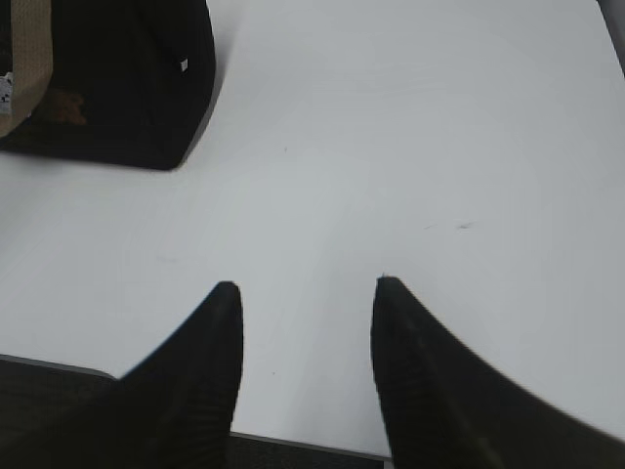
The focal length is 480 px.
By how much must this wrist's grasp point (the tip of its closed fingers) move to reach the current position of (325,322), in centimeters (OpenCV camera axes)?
(0.9, 5.4, 23.7)

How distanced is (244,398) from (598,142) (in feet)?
1.34

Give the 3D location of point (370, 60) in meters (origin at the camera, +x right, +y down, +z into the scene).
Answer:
(0.062, -0.174, 0.535)

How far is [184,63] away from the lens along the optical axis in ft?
1.38

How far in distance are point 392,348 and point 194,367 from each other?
4.2cm

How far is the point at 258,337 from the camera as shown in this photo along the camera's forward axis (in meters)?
0.35

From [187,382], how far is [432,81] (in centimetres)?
49.7

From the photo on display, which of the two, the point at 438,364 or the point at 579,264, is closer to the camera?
the point at 438,364

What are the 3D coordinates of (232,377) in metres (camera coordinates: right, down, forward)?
(-0.018, 0.035, 0.104)

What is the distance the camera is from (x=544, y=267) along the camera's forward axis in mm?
392

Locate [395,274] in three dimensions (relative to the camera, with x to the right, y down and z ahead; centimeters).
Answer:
(6.5, 4.6, 38.4)

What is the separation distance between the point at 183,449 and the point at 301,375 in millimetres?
284

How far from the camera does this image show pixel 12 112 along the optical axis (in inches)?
14.88

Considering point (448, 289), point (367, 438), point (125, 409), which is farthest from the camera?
point (448, 289)

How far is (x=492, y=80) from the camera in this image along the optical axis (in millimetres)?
522

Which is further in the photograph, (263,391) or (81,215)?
(81,215)

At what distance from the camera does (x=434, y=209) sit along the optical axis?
0.42m

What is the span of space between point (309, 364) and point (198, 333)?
0.867 feet

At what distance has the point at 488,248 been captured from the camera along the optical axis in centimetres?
40.1

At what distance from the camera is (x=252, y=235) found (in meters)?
0.40

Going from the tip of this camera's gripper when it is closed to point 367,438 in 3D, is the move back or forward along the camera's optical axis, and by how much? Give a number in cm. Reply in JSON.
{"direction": "forward", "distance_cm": 19.4}

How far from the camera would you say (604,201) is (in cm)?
43.3

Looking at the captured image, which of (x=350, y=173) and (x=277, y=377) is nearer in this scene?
(x=277, y=377)

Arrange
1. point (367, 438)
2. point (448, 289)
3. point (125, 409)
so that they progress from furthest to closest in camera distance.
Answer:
point (448, 289), point (367, 438), point (125, 409)

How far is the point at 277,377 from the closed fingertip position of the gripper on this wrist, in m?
0.23

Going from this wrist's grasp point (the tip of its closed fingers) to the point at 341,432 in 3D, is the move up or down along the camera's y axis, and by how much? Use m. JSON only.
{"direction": "down", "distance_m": 0.116}

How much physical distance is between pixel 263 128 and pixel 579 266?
0.30m
